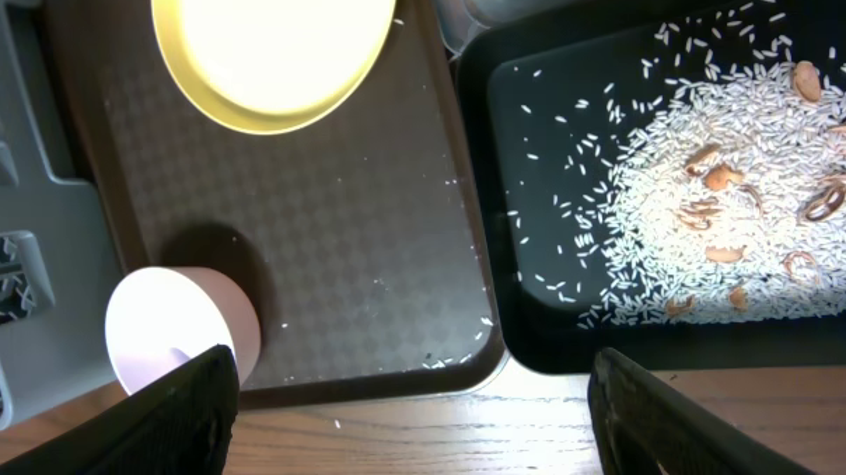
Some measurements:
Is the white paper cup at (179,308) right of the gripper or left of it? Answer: Left.
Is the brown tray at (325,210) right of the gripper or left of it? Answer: Left.
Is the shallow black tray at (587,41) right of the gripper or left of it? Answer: Right.
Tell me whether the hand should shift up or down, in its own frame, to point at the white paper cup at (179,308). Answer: To aim directly at the white paper cup at (179,308), the end effector must shift, in its own frame, down.
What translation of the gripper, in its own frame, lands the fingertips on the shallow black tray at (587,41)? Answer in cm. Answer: Go 9.9 centimeters to the right, 5.7 centimeters up and 19.9 centimeters forward.
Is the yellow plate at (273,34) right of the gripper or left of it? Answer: Left.
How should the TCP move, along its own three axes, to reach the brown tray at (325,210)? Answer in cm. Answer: The fingertips will meet the brown tray at (325,210) after a gripper-frame move of 5.9 centimeters to the left, 5.5 centimeters down and 22.1 centimeters forward.
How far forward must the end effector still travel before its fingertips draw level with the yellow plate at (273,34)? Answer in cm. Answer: The yellow plate at (273,34) is 26.4 centimeters ahead.
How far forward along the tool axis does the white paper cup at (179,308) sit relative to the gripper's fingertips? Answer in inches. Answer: Still 8.8 inches.
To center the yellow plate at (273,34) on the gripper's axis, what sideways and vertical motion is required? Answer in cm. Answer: To line the gripper up with the yellow plate at (273,34) in its own frame, it should move 9.4 centimeters to the left and 5.8 centimeters up.
